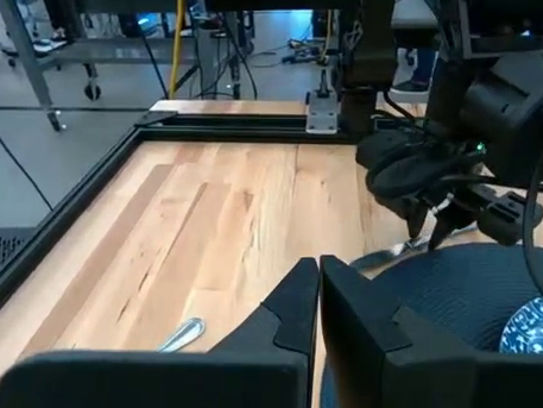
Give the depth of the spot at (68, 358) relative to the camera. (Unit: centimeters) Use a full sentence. The spot at (68, 358) sits 3.4 centimeters from the camera.
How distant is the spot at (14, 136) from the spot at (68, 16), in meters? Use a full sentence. The distance of the spot at (68, 16) from the spot at (14, 136) is about 1.047 meters.
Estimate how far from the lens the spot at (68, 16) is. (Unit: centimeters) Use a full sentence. From the viewpoint of this photo, the spot at (68, 16) is 296.5 centimeters away.
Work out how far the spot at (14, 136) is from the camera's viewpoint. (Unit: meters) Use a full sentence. The estimated depth of the spot at (14, 136) from the camera is 2.621 meters.
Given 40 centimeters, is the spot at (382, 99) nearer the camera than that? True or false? False
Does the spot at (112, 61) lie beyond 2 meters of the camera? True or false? True
